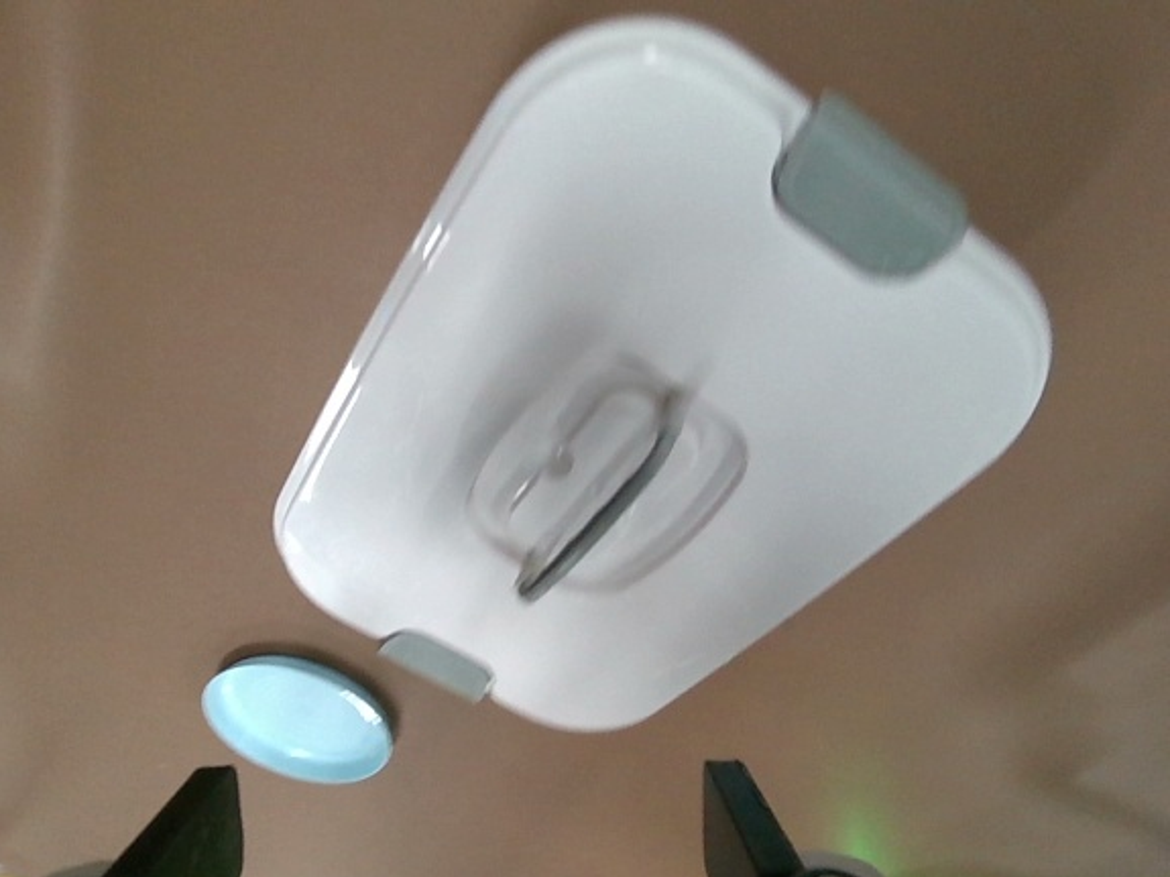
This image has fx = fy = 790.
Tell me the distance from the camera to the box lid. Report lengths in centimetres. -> 29.1 cm
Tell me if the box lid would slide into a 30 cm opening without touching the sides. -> yep
